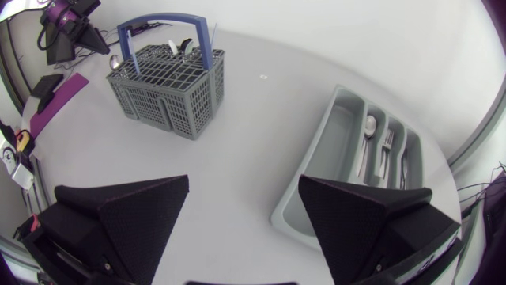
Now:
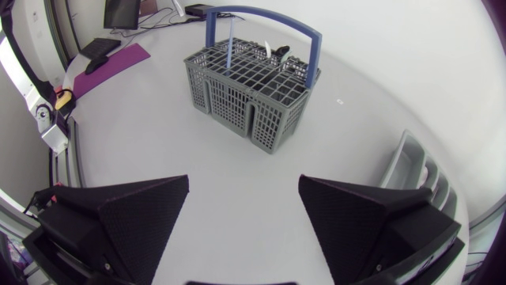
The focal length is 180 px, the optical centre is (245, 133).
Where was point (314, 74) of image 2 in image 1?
[208, 55]
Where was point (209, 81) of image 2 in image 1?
[127, 90]
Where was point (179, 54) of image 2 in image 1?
hidden
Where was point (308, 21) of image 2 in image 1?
[228, 10]
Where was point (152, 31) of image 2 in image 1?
[90, 57]
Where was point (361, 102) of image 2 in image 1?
[288, 71]
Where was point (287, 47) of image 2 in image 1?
[189, 40]
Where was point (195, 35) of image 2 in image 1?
hidden
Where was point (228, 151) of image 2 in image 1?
[158, 147]
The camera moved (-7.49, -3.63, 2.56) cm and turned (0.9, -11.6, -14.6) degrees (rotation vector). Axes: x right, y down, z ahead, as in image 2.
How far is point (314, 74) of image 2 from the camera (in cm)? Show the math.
Match in image 1: (208, 55)
Lens distortion: too large to triangulate
Depth by eye ≈ 24.1 cm
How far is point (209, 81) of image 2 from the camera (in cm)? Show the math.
Match in image 1: (127, 90)
Lens distortion: too large to triangulate
Depth by eye ≈ 29.8 cm
